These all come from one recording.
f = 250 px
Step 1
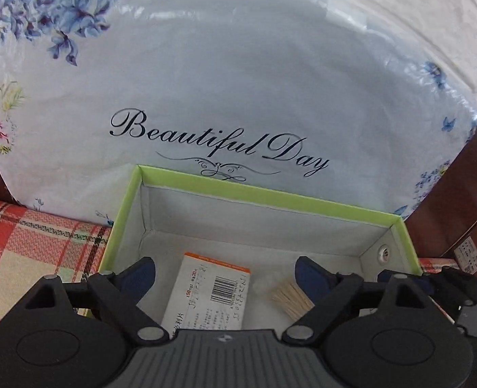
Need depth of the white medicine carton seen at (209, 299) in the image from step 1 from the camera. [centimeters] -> Around 20.1 cm
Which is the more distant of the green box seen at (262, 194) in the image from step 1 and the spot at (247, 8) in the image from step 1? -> The green box seen at (262, 194) in the image from step 1
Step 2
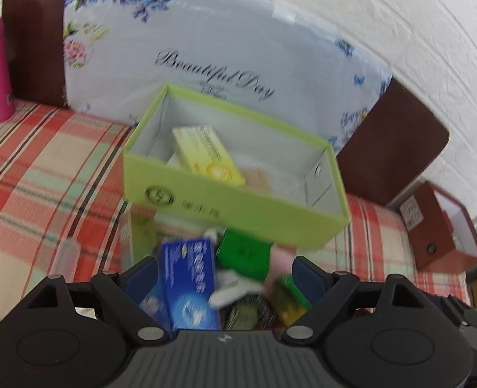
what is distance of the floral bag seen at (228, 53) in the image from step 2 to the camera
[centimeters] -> Around 29.0 cm
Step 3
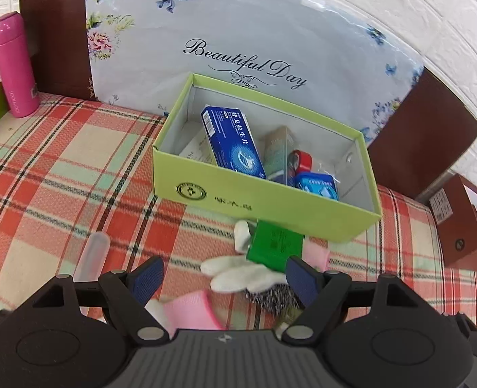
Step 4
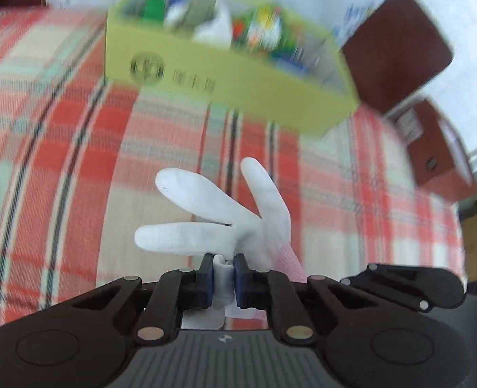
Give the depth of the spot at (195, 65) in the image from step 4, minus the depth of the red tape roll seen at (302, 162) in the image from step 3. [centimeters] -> -11.7 cm
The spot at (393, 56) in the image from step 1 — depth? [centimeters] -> Around 12.7 cm
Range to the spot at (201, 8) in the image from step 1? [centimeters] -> Around 11.1 cm
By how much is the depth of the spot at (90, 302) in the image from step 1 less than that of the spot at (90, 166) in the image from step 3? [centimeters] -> 21.7 cm
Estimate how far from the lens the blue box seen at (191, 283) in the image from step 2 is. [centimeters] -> Around 23.5 cm
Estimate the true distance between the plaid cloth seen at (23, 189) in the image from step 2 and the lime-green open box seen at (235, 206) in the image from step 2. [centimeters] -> Around 27.7 cm
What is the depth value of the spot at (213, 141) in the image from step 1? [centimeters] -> Around 17.7 cm
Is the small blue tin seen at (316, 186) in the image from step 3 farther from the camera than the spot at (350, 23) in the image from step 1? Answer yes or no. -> Yes
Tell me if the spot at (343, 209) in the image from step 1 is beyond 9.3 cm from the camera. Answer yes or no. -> Yes
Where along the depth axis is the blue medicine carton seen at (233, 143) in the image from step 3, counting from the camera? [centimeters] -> Around 29.9 cm
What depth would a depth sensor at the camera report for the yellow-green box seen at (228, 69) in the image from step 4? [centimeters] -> Around 21.5 cm
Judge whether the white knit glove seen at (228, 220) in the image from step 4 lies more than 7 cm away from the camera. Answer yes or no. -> Yes
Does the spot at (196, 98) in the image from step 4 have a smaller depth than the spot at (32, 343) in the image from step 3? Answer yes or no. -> No
